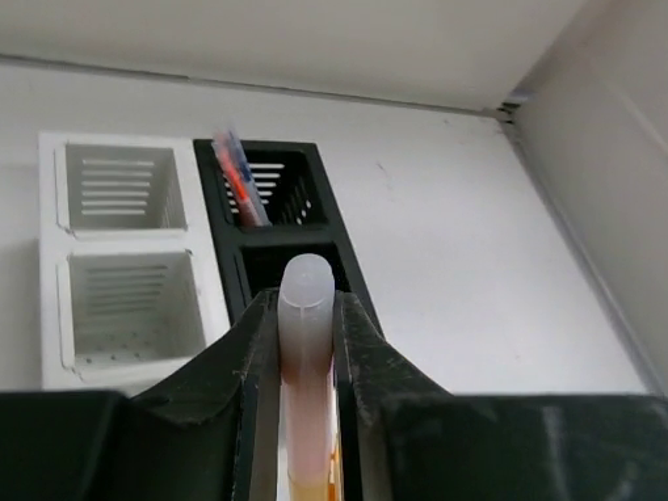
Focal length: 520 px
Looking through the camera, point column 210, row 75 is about 25.4 inches away.
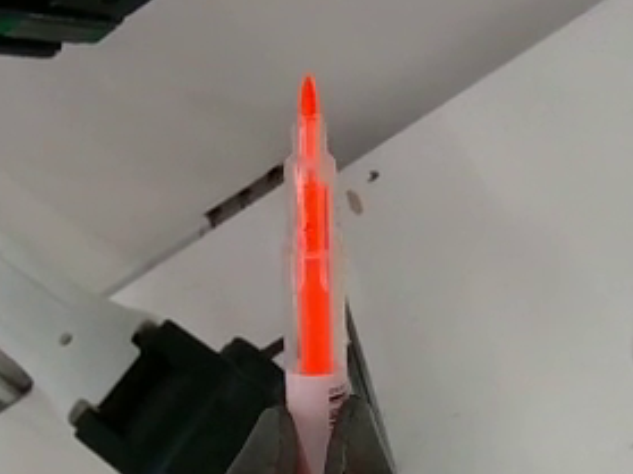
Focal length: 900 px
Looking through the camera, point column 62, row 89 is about 26.1 inches away.
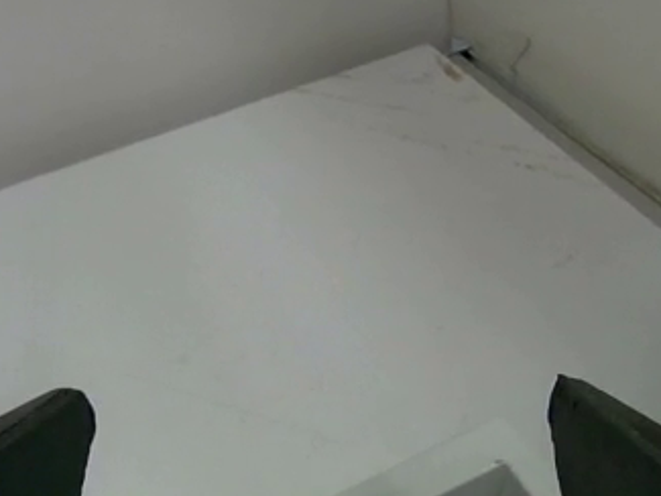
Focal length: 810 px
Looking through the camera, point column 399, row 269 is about 19.6 inches away.
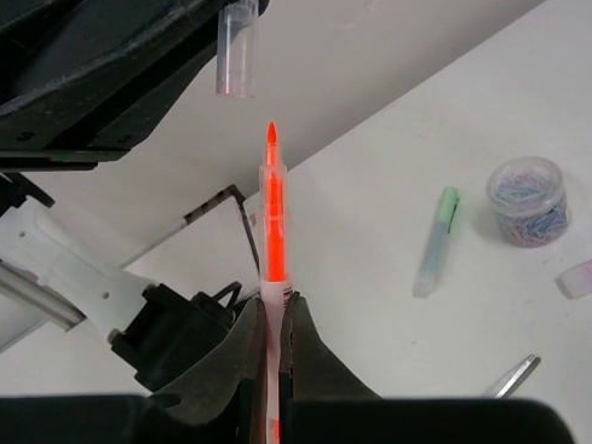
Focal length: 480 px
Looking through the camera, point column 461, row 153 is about 20.5 inches away.
